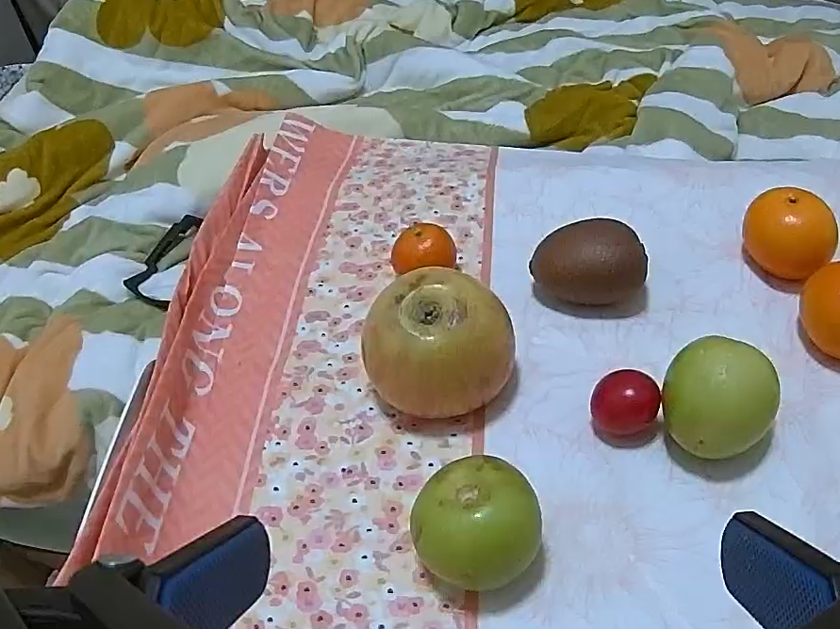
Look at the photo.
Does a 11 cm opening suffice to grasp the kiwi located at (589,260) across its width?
Yes.
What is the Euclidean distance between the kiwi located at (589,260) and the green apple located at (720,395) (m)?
0.113 m.
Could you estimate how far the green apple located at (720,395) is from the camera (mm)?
292 mm.
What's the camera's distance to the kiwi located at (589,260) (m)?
0.369 m.
